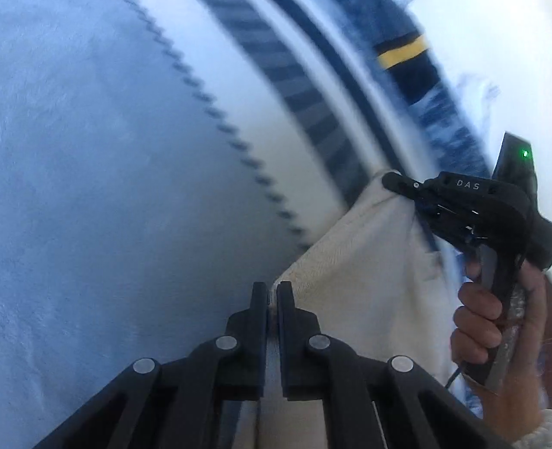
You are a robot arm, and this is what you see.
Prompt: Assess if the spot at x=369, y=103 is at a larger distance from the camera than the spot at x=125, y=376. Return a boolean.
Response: true

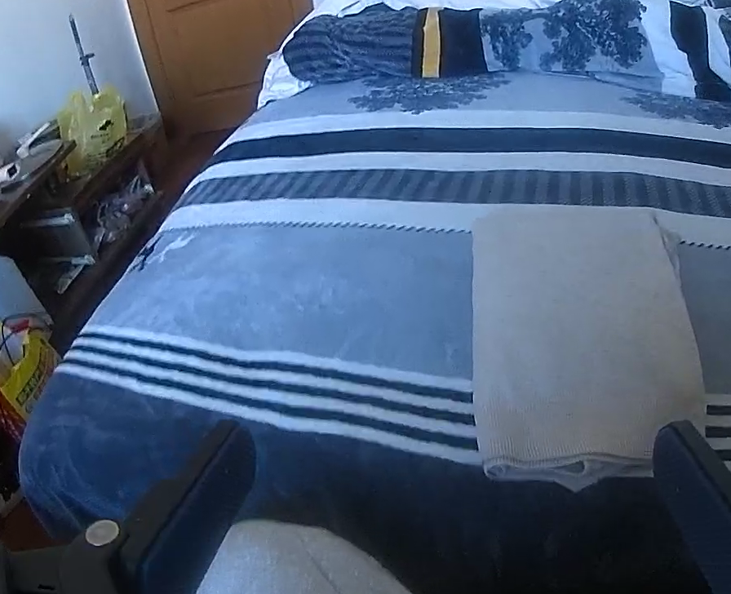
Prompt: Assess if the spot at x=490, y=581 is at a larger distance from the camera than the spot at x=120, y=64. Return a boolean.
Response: false

